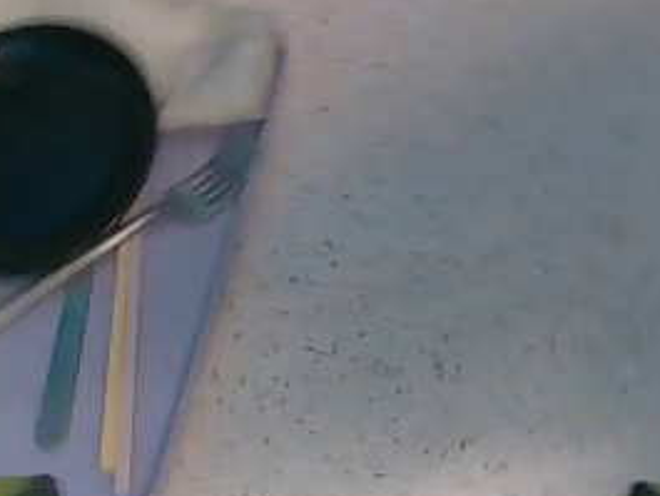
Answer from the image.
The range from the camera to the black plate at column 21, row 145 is 20.1 in.
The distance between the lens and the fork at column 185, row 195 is 19.9 in.
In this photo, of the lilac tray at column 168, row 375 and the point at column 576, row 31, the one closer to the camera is the lilac tray at column 168, row 375.
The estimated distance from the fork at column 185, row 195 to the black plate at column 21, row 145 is 3.6 in.
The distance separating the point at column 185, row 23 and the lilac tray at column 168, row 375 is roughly 7.8 in.
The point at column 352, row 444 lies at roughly 17.5 in from the camera.
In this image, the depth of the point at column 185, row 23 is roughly 21.1 in.
